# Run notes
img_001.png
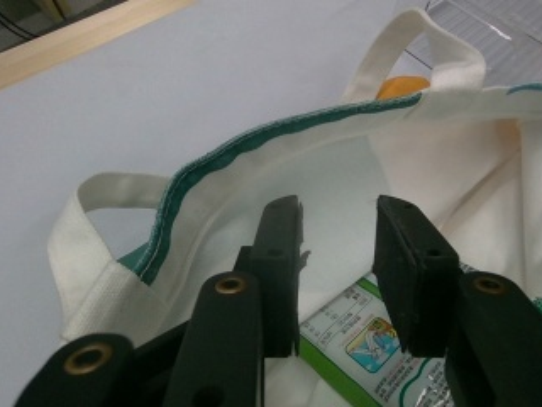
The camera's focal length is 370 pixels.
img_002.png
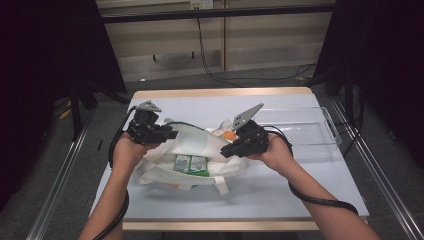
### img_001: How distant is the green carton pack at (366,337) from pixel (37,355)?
192 millimetres

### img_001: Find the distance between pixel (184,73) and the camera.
333 millimetres

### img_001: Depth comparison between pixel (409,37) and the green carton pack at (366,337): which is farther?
pixel (409,37)

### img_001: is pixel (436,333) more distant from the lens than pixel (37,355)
no

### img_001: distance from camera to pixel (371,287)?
207 millimetres

